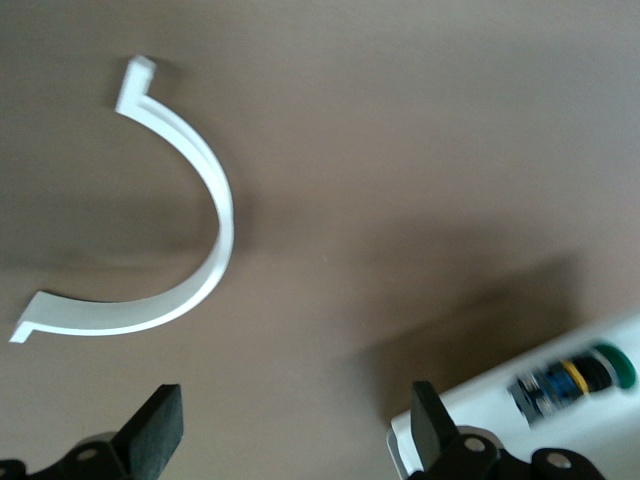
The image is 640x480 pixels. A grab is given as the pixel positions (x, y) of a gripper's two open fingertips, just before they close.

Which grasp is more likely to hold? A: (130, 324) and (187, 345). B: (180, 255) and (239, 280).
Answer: B

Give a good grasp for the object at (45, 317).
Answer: [[191, 257], [234, 274]]

